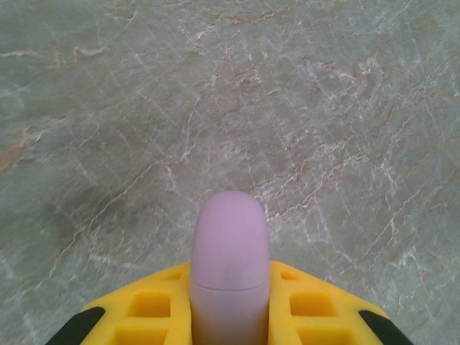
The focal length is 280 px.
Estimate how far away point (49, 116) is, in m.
0.129
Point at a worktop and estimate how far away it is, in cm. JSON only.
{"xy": [323, 108], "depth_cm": 20.2}
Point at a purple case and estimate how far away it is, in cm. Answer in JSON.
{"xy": [230, 245], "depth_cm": 6.7}
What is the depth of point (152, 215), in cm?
14.3
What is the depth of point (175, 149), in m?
0.152
